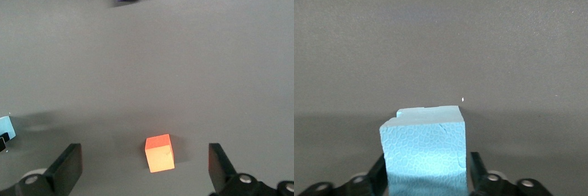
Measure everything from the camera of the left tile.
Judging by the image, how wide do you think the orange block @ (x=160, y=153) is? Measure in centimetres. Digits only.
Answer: 6.6
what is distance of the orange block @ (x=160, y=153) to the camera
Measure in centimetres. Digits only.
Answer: 52.2
